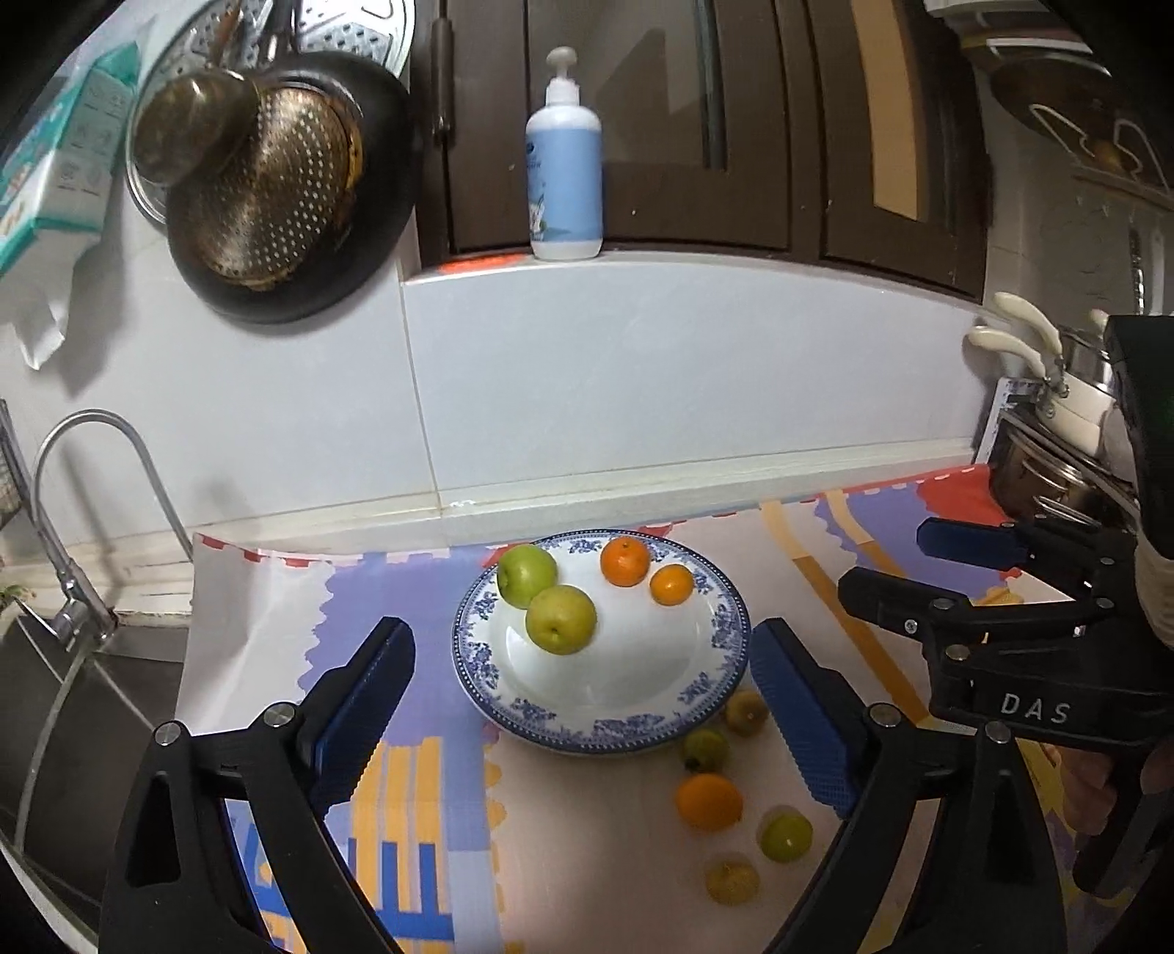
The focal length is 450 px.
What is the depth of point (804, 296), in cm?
34.5
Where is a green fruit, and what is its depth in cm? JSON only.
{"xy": [527, 571], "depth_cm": 32.7}
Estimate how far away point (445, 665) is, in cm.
30.2
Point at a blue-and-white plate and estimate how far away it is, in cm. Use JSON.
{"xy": [658, 671], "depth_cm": 29.2}
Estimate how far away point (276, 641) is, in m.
0.31
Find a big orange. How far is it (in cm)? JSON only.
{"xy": [625, 561], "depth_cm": 35.3}
